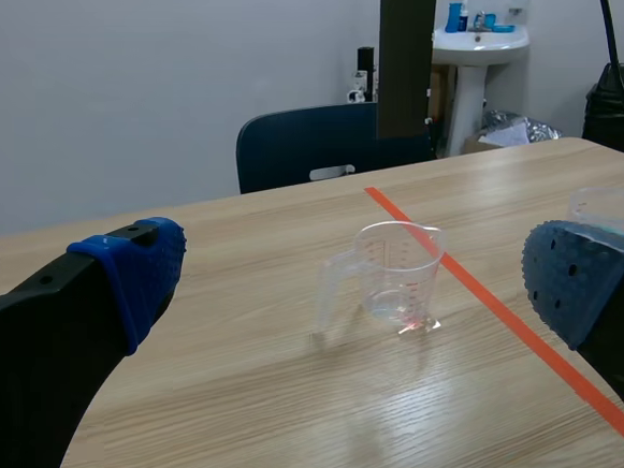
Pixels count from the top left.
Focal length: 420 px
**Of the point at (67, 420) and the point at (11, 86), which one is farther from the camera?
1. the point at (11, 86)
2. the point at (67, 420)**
1. the point at (11, 86)

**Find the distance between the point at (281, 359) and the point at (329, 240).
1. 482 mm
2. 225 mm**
2. 225 mm

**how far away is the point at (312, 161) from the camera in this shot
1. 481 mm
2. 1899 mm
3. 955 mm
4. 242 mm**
3. 955 mm

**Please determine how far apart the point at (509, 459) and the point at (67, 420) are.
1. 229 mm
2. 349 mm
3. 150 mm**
2. 349 mm

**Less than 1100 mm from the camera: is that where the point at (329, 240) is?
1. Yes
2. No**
1. Yes

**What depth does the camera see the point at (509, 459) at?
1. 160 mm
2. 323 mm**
2. 323 mm

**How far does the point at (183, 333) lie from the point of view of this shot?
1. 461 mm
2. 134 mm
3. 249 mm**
1. 461 mm

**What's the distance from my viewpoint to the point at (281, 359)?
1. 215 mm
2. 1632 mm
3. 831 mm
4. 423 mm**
4. 423 mm

